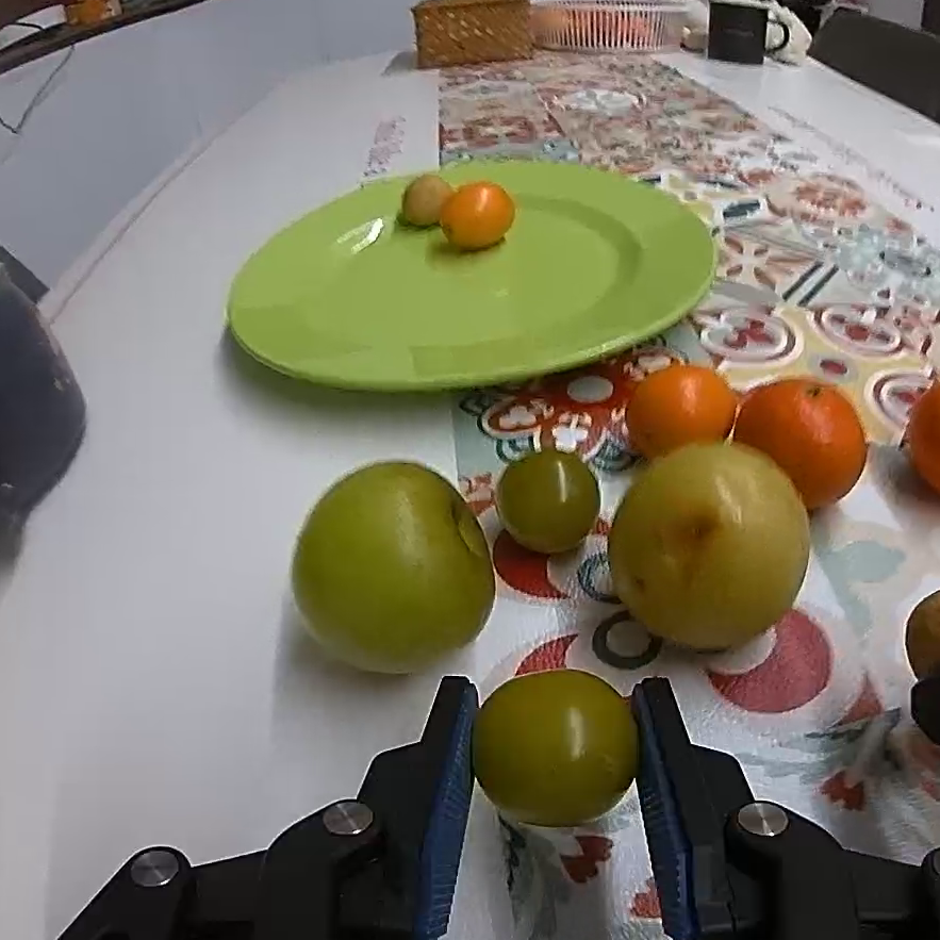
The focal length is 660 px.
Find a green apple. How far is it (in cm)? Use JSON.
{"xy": [392, 580], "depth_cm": 13.1}
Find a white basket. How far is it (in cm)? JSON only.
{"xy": [610, 21], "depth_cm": 71.6}
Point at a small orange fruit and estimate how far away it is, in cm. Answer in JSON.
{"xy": [477, 215], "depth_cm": 27.8}
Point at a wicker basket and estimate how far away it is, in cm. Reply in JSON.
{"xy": [472, 29], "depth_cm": 67.7}
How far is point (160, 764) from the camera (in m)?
0.14
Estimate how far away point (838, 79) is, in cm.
72.1
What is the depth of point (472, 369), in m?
0.21
